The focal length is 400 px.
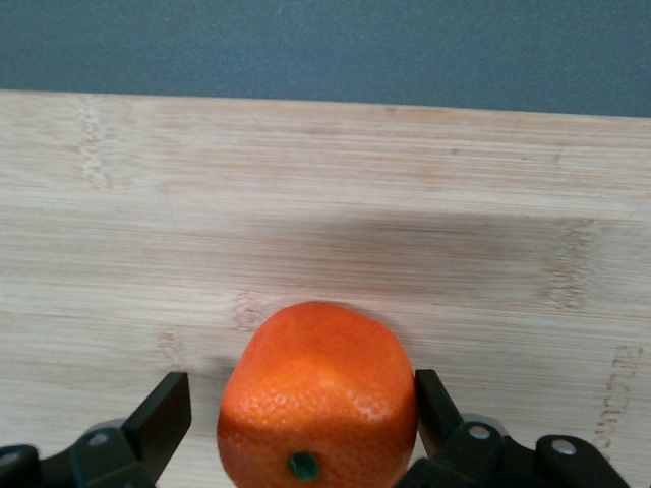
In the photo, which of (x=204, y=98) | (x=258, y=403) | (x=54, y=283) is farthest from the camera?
(x=54, y=283)

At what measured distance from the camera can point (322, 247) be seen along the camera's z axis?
15.2 cm

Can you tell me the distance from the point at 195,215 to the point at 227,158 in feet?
0.084

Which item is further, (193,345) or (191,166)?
(193,345)

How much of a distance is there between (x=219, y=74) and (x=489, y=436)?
15.0cm

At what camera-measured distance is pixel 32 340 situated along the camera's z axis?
17.6 cm

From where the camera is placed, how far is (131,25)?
0.147 metres

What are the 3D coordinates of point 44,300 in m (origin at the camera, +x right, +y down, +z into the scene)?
(-0.123, 0.023, 0.169)

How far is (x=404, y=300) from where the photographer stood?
15.6 centimetres

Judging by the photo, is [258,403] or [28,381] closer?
[258,403]

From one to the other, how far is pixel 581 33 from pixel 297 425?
0.163m

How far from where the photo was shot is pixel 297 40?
0.474ft

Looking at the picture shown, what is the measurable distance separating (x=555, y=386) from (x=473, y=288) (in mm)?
57

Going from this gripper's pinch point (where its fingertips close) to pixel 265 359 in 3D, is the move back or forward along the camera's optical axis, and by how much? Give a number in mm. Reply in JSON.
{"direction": "back", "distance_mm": 35}

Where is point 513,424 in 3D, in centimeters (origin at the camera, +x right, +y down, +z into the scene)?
(7.9, 7.6, 16.8)

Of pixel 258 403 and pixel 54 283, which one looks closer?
pixel 258 403

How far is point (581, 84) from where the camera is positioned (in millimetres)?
142

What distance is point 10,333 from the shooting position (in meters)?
0.176

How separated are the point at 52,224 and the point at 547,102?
0.198m

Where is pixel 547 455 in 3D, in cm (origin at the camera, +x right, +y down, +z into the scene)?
(5.3, 5.0, 9.4)

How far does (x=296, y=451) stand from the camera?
4.62 inches

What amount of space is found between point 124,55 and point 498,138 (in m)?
0.143

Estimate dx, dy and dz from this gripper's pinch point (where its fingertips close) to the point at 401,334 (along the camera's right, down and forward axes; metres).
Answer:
(0.040, -0.027, -0.004)

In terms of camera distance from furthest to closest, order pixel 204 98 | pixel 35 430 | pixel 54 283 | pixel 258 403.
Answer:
pixel 35 430 > pixel 54 283 > pixel 204 98 > pixel 258 403

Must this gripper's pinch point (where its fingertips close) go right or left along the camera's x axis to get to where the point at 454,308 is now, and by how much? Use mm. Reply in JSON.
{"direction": "right", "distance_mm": 60}

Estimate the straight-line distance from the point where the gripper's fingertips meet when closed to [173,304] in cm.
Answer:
6.7

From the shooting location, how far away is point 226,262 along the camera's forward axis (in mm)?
157
